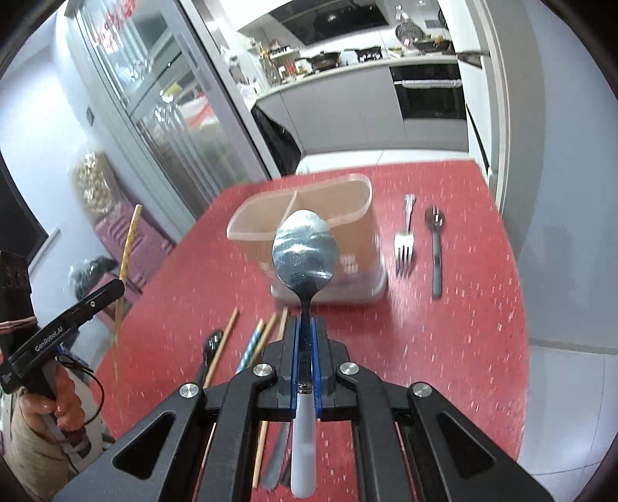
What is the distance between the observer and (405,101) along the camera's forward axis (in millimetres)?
1318

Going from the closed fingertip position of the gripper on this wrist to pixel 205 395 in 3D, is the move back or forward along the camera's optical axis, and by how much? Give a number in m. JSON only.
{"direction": "back", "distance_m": 0.063}

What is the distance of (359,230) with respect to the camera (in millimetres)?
197

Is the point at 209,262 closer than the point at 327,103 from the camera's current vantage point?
Yes

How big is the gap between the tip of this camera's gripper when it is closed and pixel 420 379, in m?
0.158

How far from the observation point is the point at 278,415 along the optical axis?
0.211 feet

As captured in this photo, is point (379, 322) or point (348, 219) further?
point (379, 322)

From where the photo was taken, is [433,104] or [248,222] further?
[433,104]

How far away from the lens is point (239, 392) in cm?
6.5

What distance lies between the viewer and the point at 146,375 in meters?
0.320

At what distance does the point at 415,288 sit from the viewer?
0.271 metres

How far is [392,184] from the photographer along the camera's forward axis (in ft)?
1.422

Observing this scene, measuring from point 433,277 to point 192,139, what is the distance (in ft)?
2.865

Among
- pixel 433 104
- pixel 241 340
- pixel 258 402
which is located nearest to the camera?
pixel 258 402

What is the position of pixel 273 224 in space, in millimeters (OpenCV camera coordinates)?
(-38, -49, 297)

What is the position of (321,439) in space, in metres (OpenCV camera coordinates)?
(0.019, 0.176, 0.191)

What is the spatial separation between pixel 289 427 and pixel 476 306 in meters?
0.251

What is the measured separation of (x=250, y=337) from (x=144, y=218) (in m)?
1.412

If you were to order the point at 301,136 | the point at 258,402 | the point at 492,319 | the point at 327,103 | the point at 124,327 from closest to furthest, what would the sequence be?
the point at 258,402 < the point at 492,319 < the point at 124,327 < the point at 327,103 < the point at 301,136

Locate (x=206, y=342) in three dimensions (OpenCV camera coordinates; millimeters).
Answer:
(-146, 119, 326)

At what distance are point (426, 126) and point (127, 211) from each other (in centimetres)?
216.0

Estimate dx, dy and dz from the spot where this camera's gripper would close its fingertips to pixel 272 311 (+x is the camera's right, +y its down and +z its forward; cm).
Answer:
(-4.5, 3.2, 20.1)

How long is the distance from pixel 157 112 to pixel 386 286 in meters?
0.969

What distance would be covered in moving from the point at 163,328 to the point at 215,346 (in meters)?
0.158

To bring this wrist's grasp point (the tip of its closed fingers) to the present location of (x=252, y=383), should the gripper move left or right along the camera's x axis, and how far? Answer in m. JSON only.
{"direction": "left", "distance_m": 0.018}

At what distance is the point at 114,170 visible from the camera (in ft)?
3.451

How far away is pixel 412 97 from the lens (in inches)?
49.65
